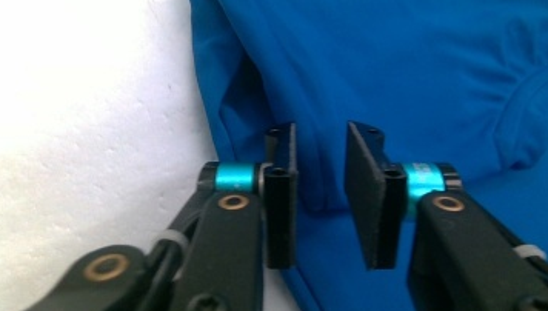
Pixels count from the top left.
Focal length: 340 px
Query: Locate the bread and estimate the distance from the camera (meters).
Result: I'd need a view that shows the bread, and this one doesn't.
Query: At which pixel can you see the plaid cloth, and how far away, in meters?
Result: I can't answer that: there isn't a plaid cloth in the photo.
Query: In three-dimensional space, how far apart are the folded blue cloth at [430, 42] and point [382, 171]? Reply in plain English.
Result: Point [382, 171] lies at a distance from the folded blue cloth at [430, 42] of about 0.111 meters.
